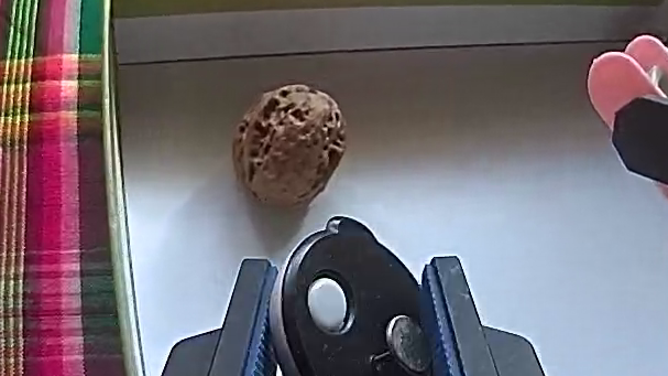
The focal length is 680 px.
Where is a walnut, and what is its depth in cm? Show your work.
Location: (289, 139)
Edge pixels: (289, 85), (289, 205)
Apparent size = 205 - 85 = 120 px
Real size ≈ 3.0 cm
Depth = focal length * real size / apparent size = 680 * 3.0 / 120 = 17.0 cm
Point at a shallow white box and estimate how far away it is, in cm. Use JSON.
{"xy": [479, 149], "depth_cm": 20.8}
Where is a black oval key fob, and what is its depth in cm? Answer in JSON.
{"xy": [350, 344], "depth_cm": 10.6}
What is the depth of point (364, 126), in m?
0.204
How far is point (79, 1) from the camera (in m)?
0.214
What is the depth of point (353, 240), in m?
0.118
